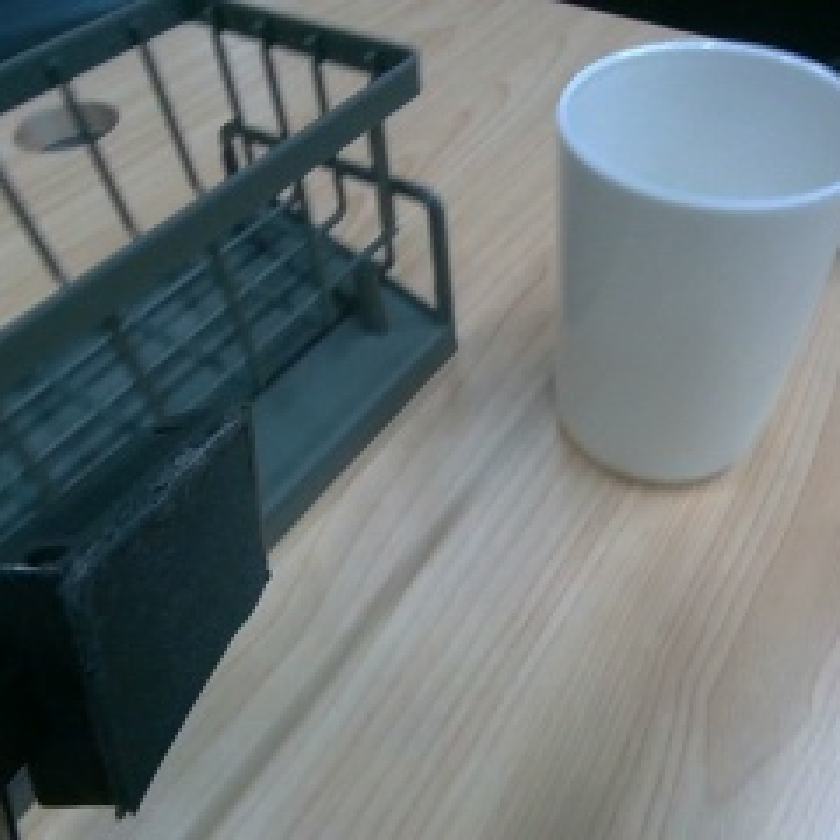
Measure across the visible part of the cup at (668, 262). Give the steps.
Real size ≈ 6.2 cm
Edge pixels: (561, 262), (831, 262)
Size in pixels = 831 − 561 = 270 px
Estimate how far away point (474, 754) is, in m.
0.18
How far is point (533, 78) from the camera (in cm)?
39.7
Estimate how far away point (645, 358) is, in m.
0.19
